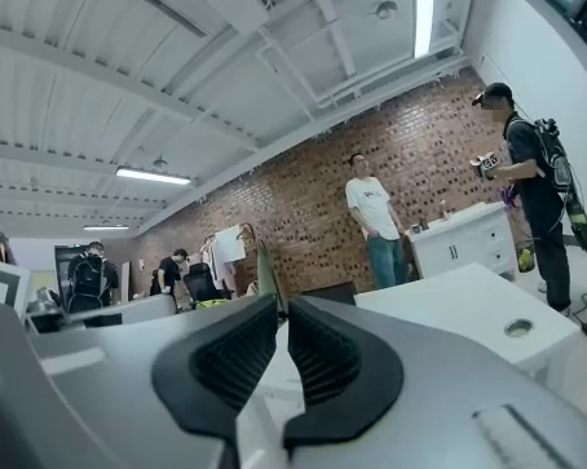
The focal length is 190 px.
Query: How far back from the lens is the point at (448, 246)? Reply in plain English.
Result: Looking through the camera, the point at (448, 246) is about 158.7 cm away.
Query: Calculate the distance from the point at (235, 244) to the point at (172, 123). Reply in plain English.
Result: The vector from the point at (235, 244) to the point at (172, 123) has a length of 185.7 cm.
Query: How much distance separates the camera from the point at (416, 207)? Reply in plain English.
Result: Along the camera's viewing axis, the point at (416, 207) is 206.6 cm out.
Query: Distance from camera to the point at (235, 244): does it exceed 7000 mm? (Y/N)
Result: N
